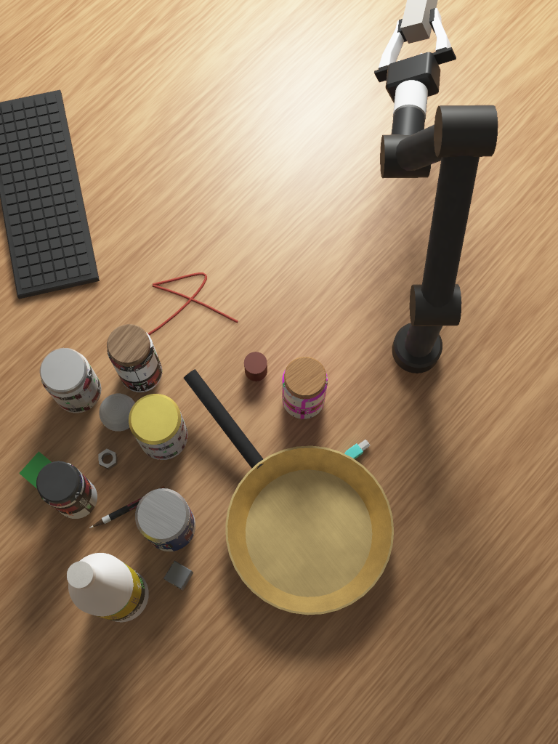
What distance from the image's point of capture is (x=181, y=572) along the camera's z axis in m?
1.336

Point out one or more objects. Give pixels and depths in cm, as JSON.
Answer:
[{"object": "cylinder", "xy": [256, 366], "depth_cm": 141.9}, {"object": "keyboard", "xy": [43, 197], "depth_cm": 153.3}]

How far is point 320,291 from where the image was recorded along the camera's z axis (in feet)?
4.914

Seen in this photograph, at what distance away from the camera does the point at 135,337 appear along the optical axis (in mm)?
1328

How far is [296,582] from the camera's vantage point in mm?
1357

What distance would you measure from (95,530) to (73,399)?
0.196 metres

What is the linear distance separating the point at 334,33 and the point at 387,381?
0.641 m

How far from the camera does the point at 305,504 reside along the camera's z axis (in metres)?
1.391

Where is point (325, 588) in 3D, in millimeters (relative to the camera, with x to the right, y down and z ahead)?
(66, 312, 1354)

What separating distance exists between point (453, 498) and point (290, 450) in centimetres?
25.5

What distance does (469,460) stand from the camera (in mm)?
1414

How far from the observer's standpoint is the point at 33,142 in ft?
5.121

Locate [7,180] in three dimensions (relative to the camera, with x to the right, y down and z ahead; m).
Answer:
(-0.444, -0.313, 1.540)

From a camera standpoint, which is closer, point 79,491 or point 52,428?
point 79,491

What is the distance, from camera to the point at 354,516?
138.5cm

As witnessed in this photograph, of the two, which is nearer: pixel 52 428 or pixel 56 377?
pixel 56 377

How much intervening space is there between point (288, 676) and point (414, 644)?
184mm
